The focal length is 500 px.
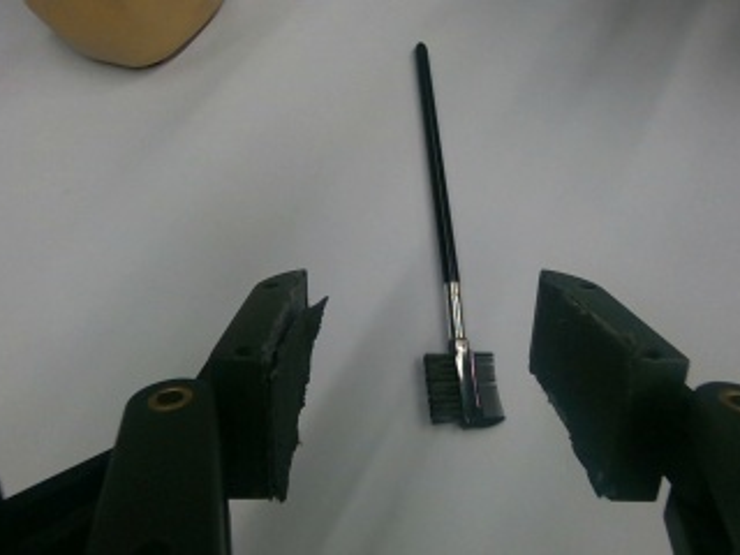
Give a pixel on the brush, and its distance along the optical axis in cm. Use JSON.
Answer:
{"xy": [447, 243], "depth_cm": 18.3}

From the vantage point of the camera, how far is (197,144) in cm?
19.7

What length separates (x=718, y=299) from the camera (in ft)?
0.599

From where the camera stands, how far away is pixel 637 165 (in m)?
0.204

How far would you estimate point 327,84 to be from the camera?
0.694 ft

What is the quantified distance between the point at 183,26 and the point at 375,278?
0.132m

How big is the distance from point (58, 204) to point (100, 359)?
63 mm

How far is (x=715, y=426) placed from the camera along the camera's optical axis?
0.202ft

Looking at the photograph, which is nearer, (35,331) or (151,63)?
(35,331)

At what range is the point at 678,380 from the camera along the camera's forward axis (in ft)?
0.225

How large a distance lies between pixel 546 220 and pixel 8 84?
0.224 m

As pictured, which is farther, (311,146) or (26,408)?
(311,146)

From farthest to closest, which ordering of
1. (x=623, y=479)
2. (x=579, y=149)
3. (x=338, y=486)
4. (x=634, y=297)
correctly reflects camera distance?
1. (x=579, y=149)
2. (x=634, y=297)
3. (x=338, y=486)
4. (x=623, y=479)

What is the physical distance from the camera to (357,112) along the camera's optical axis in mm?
207

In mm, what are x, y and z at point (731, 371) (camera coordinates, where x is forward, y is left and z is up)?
(172, -127, -33)

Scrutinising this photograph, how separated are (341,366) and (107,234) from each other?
0.097 m

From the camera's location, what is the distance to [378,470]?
0.155 meters

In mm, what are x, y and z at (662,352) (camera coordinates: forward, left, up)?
(70, -42, -11)
